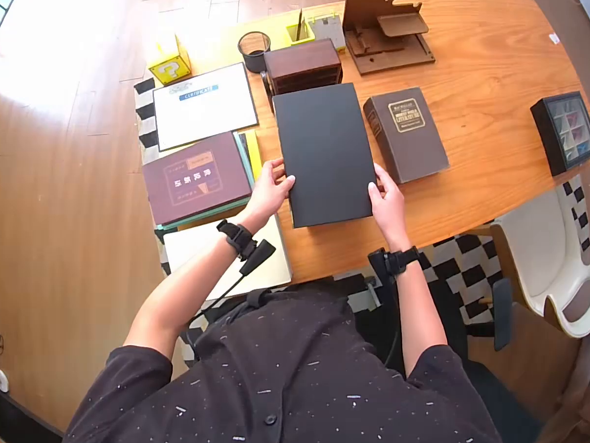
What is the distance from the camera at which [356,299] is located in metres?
1.41

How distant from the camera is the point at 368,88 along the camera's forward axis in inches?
30.20

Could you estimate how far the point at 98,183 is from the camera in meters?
1.49

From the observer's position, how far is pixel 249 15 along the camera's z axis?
1.53m

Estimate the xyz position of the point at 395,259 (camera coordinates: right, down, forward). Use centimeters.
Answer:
(17.0, 6.6, 48.4)

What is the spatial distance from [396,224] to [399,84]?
491 mm

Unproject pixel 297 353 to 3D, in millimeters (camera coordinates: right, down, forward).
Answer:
(9, 150, 323)

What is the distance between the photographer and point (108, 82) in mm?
1515

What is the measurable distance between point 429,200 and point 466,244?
98.1 cm

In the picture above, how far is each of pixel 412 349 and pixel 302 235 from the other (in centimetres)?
40.1

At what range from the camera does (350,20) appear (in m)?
0.70

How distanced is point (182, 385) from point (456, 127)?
878 millimetres

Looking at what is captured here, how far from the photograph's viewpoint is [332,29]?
0.70 metres

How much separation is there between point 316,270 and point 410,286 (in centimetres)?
34.5

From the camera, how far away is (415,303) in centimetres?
44.7

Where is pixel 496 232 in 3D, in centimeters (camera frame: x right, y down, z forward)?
(86.1, 7.1, 105.5)

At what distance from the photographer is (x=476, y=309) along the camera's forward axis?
1453 mm

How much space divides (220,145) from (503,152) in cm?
82.4
